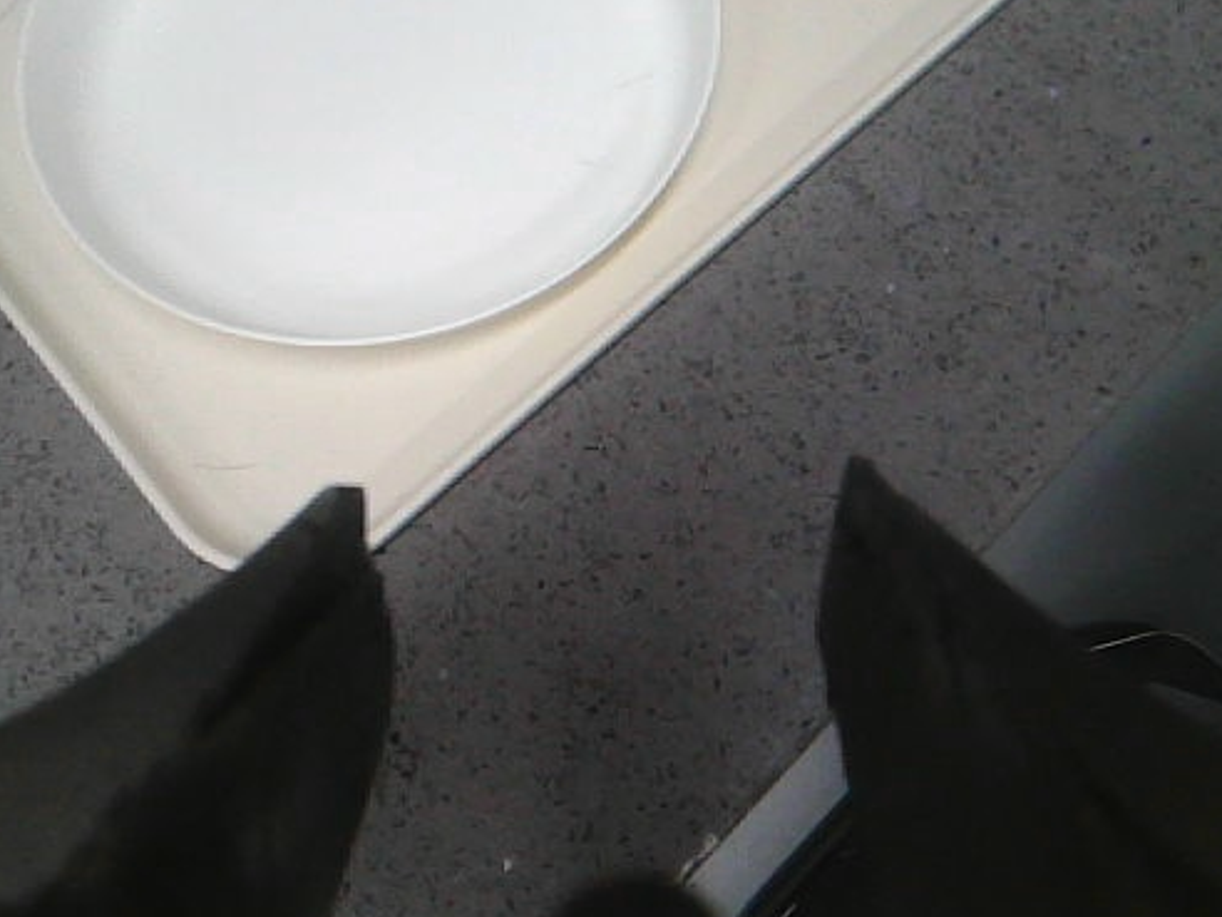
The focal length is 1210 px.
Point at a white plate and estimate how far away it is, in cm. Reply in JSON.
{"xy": [373, 41], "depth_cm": 34.0}
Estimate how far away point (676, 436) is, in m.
0.292
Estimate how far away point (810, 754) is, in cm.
26.1
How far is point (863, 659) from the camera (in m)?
0.108
